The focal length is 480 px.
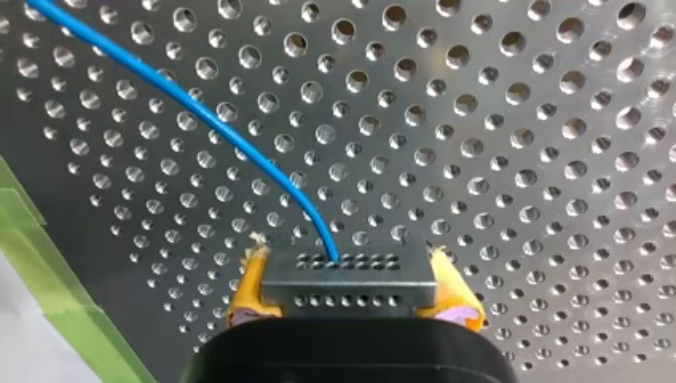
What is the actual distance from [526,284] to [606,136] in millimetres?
86

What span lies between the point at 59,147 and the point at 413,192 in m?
0.172

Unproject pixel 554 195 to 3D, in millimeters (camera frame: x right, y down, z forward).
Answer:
(96, -4, 216)

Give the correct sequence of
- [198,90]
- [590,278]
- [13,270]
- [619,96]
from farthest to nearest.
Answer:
[13,270] → [590,278] → [198,90] → [619,96]

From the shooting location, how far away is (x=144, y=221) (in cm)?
25.6

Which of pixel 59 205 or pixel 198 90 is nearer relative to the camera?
pixel 198 90

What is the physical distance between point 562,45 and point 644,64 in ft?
0.104

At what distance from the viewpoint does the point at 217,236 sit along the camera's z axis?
25.5cm

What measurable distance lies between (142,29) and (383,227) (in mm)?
137

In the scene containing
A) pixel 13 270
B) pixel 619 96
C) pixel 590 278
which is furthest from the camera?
pixel 13 270

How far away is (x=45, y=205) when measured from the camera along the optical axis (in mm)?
258

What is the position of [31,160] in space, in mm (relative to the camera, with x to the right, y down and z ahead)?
(-155, -22, 242)

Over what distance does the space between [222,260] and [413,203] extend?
0.370ft

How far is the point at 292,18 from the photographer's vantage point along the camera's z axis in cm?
18.5

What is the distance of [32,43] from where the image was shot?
0.206 m

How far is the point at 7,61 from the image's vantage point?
0.211m

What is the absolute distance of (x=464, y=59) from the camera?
18.8 cm

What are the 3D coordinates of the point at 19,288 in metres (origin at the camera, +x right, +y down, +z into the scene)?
(-0.201, 0.052, 0.303)

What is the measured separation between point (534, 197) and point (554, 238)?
0.027 metres

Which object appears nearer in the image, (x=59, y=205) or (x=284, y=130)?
(x=284, y=130)

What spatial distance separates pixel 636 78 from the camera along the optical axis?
18.2 centimetres

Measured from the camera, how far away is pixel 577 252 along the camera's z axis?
231 millimetres

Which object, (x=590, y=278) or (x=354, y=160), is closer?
(x=354, y=160)
